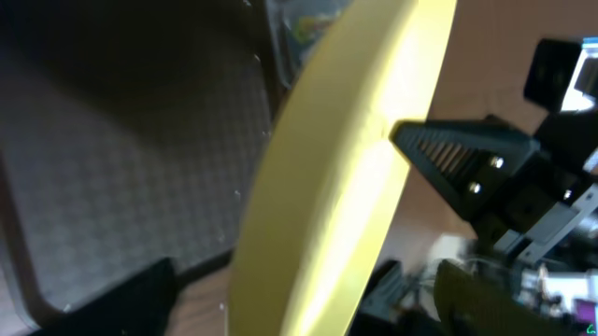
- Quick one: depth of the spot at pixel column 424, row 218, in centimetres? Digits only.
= 79.6
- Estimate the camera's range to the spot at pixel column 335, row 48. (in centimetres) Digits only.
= 11.2
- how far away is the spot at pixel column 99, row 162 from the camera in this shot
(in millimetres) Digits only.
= 268
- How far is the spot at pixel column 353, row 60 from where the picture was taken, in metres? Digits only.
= 0.105
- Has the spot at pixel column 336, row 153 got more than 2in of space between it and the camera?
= yes
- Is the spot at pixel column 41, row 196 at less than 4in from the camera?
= no
